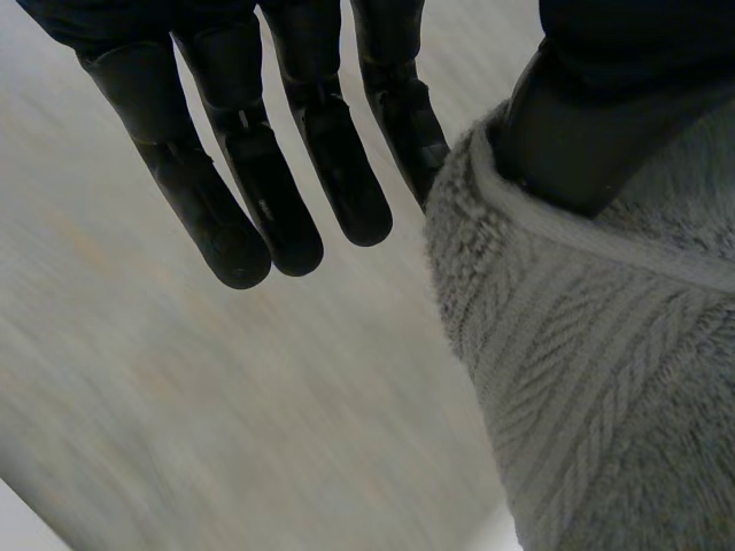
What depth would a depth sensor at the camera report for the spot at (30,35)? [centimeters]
52.6
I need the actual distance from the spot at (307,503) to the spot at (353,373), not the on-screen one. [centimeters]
15.6
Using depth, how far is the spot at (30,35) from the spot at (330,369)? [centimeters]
52.9
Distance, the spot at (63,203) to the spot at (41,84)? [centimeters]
14.4
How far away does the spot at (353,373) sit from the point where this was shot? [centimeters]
54.1
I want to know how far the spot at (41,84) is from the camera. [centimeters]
52.3
